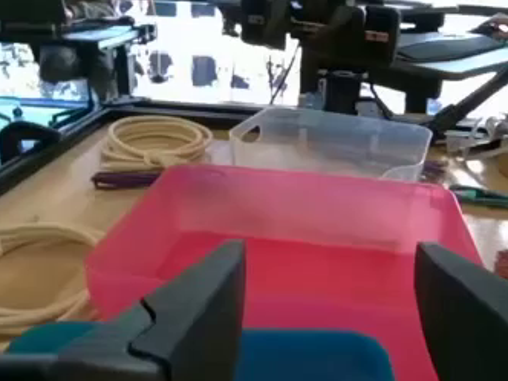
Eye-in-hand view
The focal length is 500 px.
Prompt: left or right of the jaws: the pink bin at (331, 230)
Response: right

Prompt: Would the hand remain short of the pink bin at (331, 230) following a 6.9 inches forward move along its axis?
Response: yes

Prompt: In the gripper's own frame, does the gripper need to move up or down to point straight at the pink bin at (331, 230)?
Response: down

